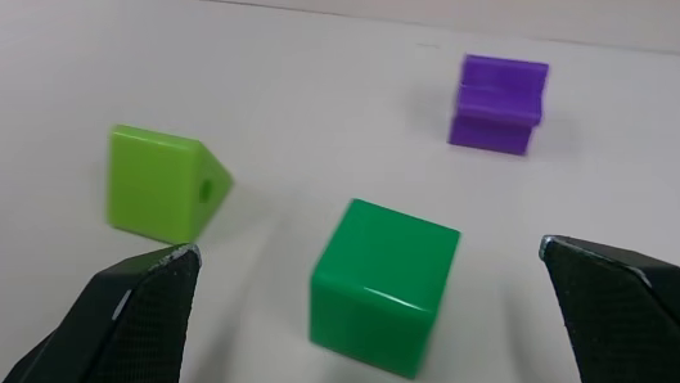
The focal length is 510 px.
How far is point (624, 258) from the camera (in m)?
0.079
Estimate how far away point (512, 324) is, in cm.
13.8
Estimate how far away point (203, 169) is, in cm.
14.8
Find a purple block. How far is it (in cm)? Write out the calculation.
Pixel: (498, 115)
Opposite edges: (491, 149), (506, 60)
Apparent size = √((506 − 491)² + (149 − 60)²) = 90 px
Physical size ≈ 3.2 cm
Distance = focal length × physical size / apparent size = 510 × 3.2 / 90 = 18.1 cm
